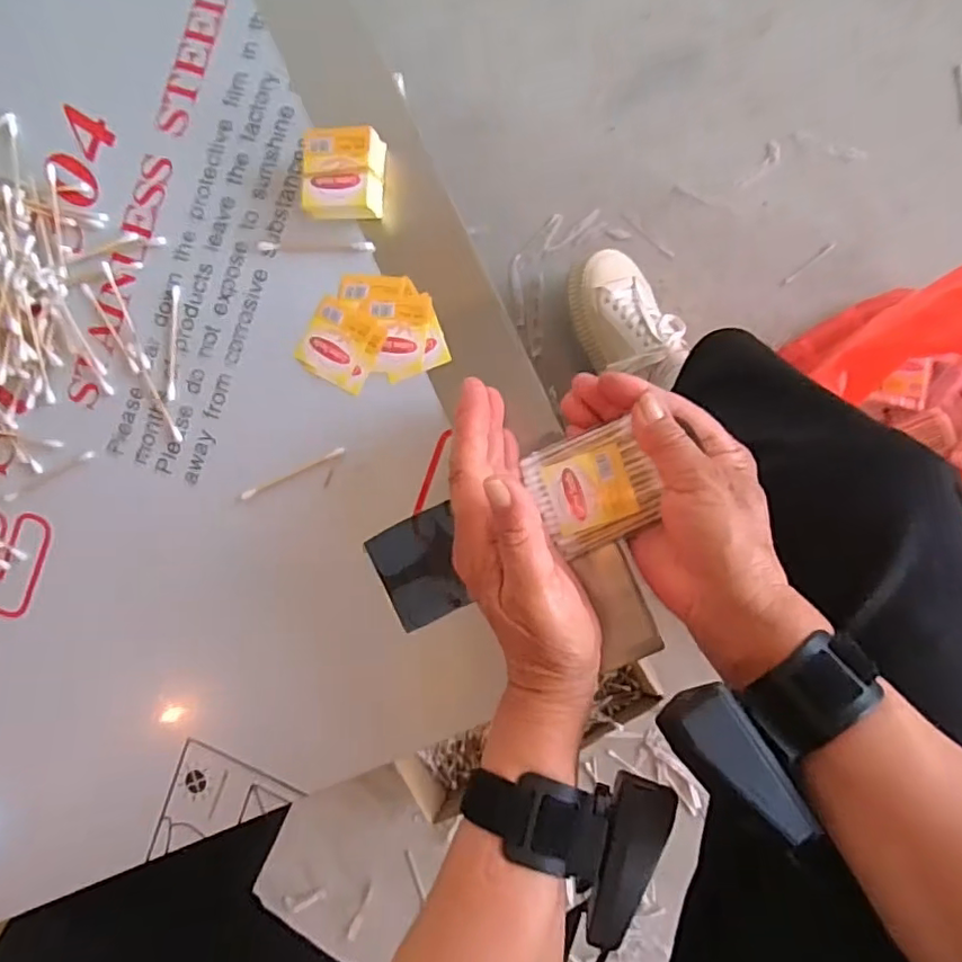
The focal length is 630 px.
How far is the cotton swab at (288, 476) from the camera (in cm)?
38.1
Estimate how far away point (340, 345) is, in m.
0.38
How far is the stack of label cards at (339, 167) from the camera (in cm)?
36.7
